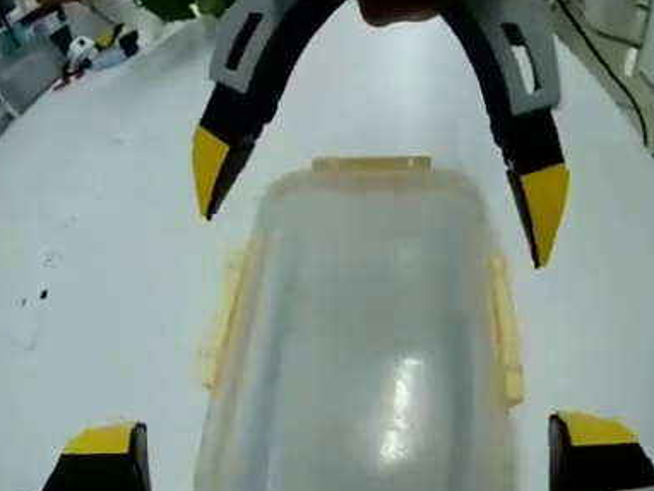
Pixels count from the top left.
A string stretched from the surface at x=445, y=363 to the surface at x=273, y=2 would measure 0.20 m.
The camera is separated from the surface at x=336, y=288 by 0.23 m.
Looking through the camera, the surface at x=445, y=363 is about 0.19 m away.
As for the surface at x=302, y=115 and the surface at x=65, y=74, the farther away is the surface at x=65, y=74.
